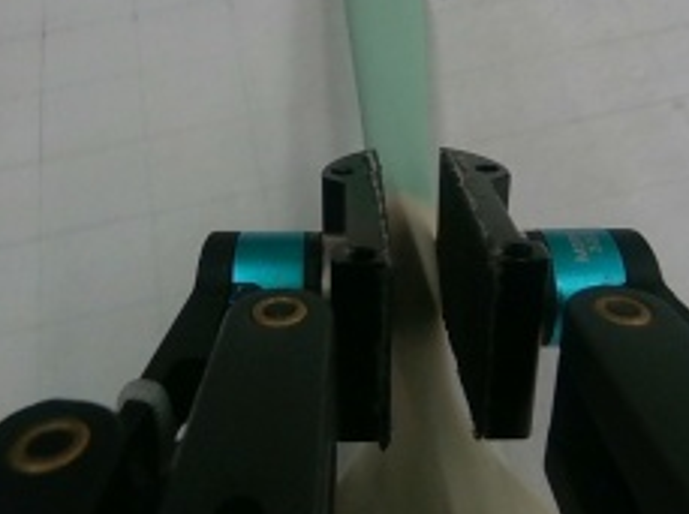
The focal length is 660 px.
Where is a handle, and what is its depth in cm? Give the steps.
Pixel: (386, 16)
Opposite edges: (353, 58), (431, 48)
Size in the image = sqrt((431 - 353)**2 + (58 - 48)**2) = 79 px
True size ~ 1.8 cm
Depth = focal length * true size / size in the image = 660 * 1.8 / 79 = 15.0 cm
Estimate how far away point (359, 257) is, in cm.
7.7
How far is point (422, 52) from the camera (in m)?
0.150
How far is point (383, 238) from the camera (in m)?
0.080
